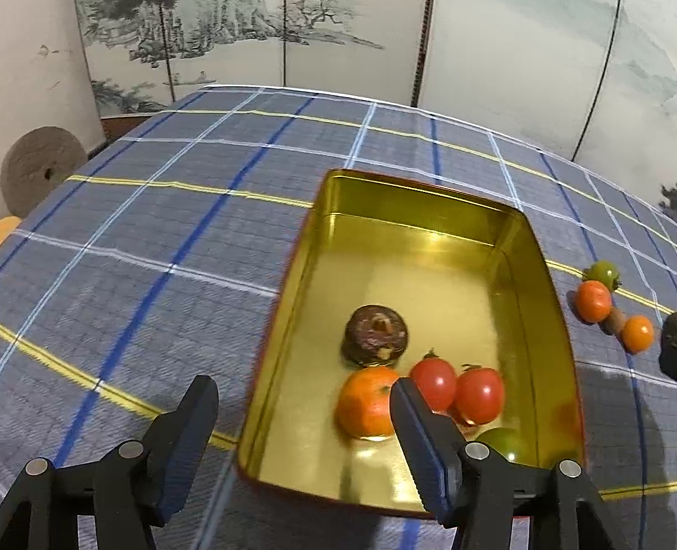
Find the distance between the surface at <269, 11> and the camera. (in centimeters) Digits only.

86.5

Tell me the distance between the surface at <538, 161> and the surface at <150, 416>. (in centimeters) Digits only.

60.9

is the camera less than 30 cm away from the surface at <150, 416>
Yes or no?

Yes

What's the range from the camera to the surface at <538, 161> (centimeters)? Digits only.

47.7

How much distance separates the camera from the surface at <556, 107> (centimeters)? Digits only.

70.6

